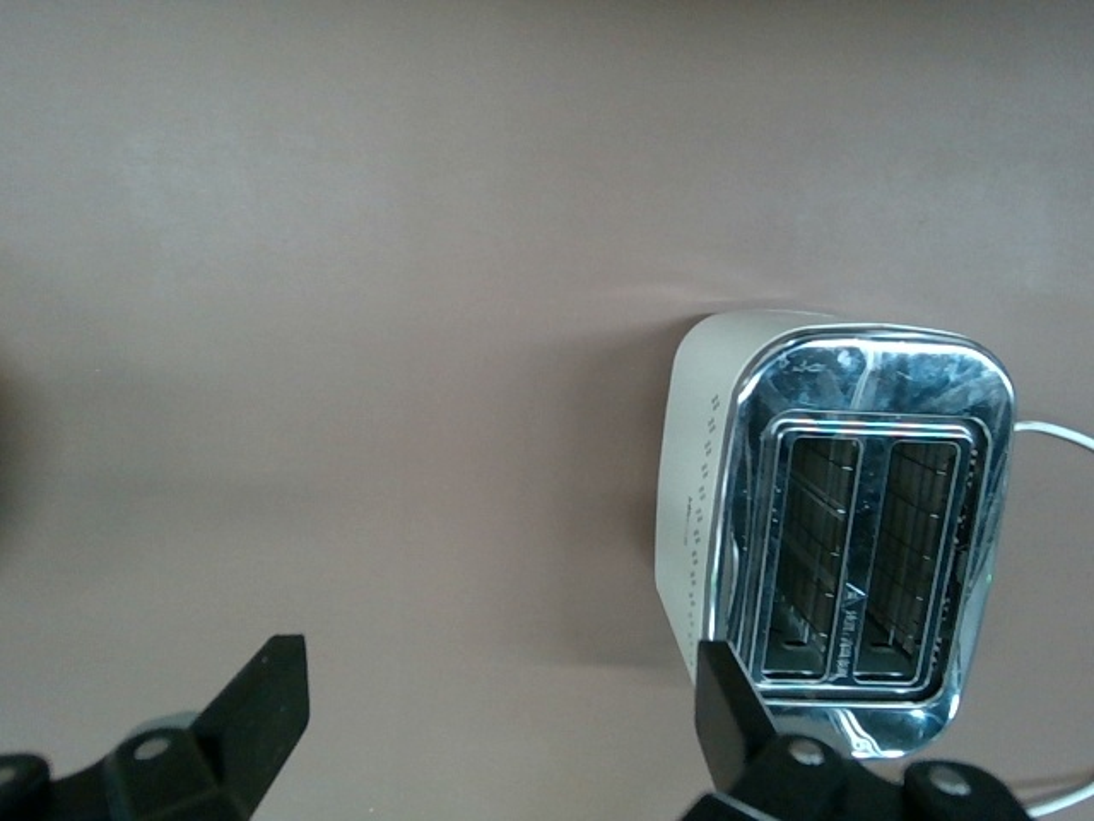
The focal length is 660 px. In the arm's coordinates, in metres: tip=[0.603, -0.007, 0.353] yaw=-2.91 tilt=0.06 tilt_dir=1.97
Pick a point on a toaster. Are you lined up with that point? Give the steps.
Toaster: pixel (838, 513)
Where the gripper would land: (527, 409)
Error right in the image ≈ 0.169 m
Error up in the image ≈ -0.032 m
Image right, in the arm's axes = (cos(yaw), sin(yaw)) = (cos(-2.91), sin(-2.91)) = (-0.973, -0.230)
Image up, in the arm's axes = (-sin(yaw), cos(yaw)) = (0.230, -0.973)
Move = error right × image right + error up × image up = 0.169 × (-0.973, -0.230) + (-0.032) × (0.230, -0.973) = (-0.172, -0.008) m
Target = tip + move = (0.603, -0.007) + (-0.172, -0.008) = (0.431, -0.015) m
Distance to move = √((-0.172)² + (-0.008)²) = 0.172 m
Lined up (within 0.02 m)? 0.172 ≥ 0.02, so no
